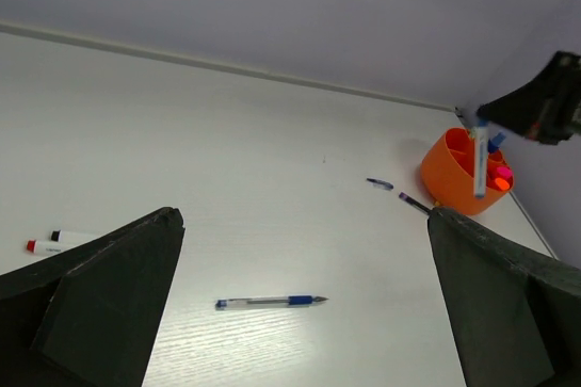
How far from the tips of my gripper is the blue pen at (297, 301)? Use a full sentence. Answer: The blue pen at (297, 301) lies roughly 37 cm from the fingertips.
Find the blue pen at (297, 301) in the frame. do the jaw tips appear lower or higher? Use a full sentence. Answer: The jaw tips are higher in the frame.
